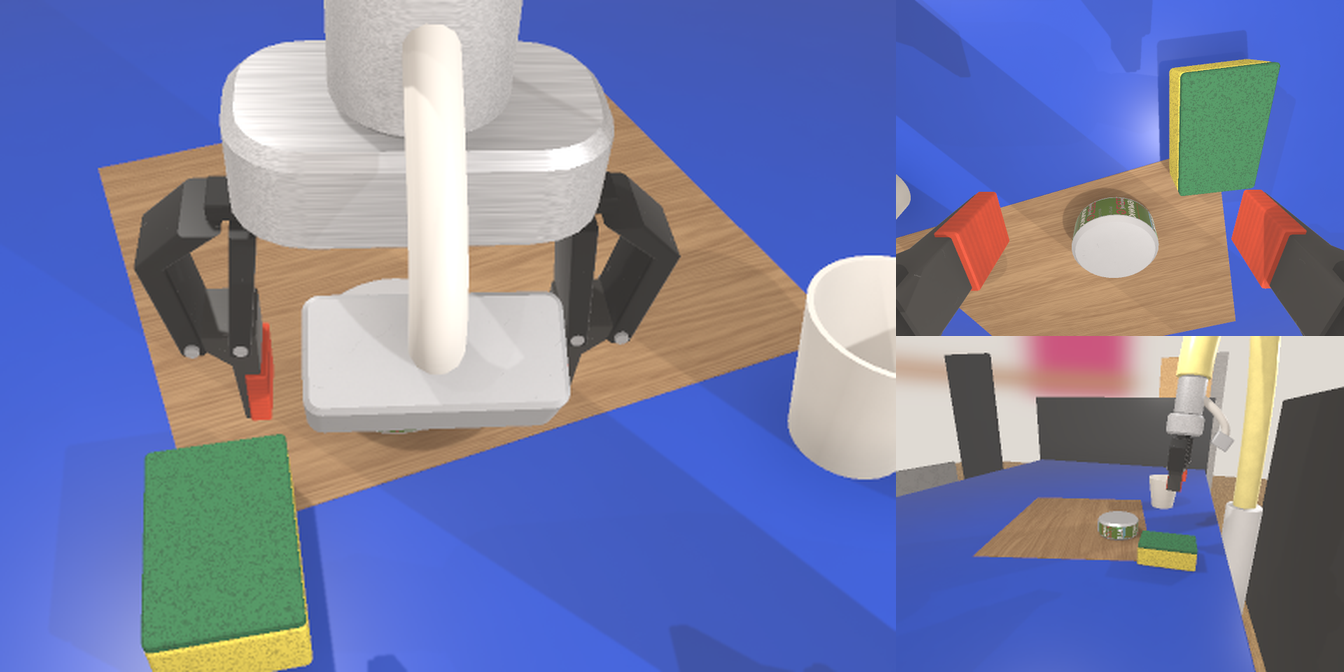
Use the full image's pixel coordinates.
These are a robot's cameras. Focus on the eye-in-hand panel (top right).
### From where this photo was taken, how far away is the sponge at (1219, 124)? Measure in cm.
15.7 cm

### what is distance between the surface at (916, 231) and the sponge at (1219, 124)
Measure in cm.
31.4 cm

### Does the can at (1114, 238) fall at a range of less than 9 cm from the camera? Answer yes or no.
no

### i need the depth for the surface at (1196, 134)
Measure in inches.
6.3 in

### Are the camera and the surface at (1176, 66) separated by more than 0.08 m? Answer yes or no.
yes

